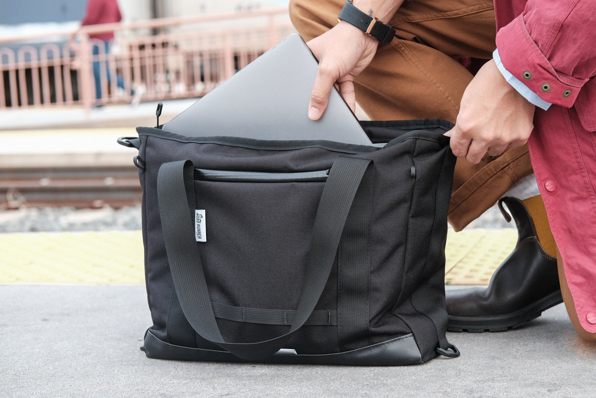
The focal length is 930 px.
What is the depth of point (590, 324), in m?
1.293
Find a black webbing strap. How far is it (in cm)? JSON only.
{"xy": [193, 266], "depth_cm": 128.0}
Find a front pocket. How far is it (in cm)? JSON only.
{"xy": [259, 244], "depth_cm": 127.2}
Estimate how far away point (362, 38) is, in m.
1.447
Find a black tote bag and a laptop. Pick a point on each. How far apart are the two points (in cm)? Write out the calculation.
Black tote bag: pixel (298, 246), depth ≈ 125.7 cm
Laptop: pixel (270, 103), depth ≈ 134.8 cm
Difference across the image ≈ 20.6 cm
Depth difference = 134.8 - 125.7 = 9.1 cm
Distance = √(difference across the image² + depth difference²) = √(20.6² + 9.1²) = 22.5 cm
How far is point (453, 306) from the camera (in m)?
1.452
